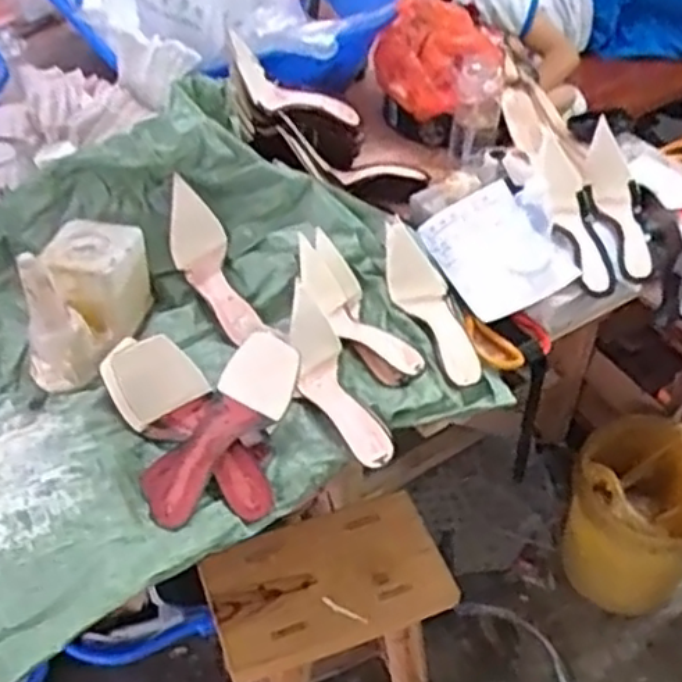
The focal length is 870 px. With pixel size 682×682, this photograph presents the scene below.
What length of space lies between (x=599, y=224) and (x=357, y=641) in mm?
666

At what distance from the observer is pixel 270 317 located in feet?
3.797

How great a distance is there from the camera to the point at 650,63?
8.159 ft

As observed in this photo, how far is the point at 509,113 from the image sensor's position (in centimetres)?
147.4

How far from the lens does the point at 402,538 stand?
4.012ft

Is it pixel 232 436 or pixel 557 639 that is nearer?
pixel 232 436

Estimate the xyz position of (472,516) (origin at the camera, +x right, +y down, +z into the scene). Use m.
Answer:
(0.269, 0.357, 1.755)

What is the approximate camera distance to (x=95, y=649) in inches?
55.27

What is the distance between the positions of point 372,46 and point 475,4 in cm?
84.0

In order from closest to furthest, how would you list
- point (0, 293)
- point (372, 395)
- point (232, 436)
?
point (232, 436), point (372, 395), point (0, 293)

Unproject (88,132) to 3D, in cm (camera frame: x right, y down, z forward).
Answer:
(-34.5, -28.4, 119.3)

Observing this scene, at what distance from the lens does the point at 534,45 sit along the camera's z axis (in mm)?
2277

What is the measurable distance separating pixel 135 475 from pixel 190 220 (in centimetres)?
37.9

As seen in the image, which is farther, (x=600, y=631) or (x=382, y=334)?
(x=600, y=631)

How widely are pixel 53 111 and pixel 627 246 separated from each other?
81.6cm

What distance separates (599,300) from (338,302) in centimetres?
34.6

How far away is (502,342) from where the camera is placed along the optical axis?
1.108 meters

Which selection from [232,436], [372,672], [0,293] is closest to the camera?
[232,436]

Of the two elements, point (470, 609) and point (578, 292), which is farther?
point (470, 609)

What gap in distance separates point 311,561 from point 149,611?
41.5 cm

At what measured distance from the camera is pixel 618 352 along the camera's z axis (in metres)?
1.767

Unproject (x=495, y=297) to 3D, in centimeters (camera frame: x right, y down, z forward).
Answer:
(20.7, -5.7, 116.5)

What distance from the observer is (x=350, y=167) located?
138.6 cm
